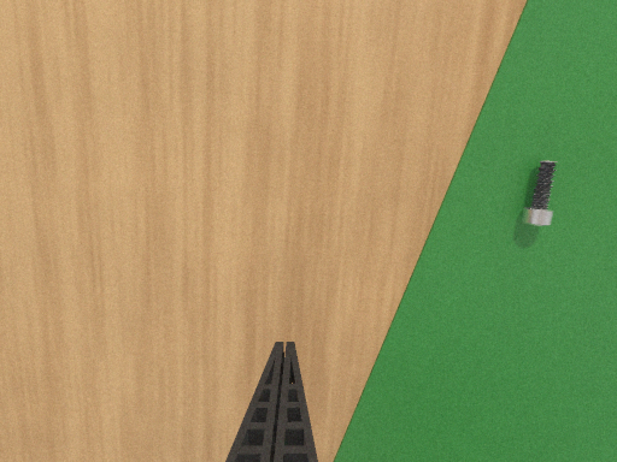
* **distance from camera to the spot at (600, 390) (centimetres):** 15.5
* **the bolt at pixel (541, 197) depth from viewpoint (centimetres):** 13.0
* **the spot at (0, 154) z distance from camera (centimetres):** 13.3
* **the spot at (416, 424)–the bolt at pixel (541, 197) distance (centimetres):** 10.6
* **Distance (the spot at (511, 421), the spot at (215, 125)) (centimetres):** 17.3
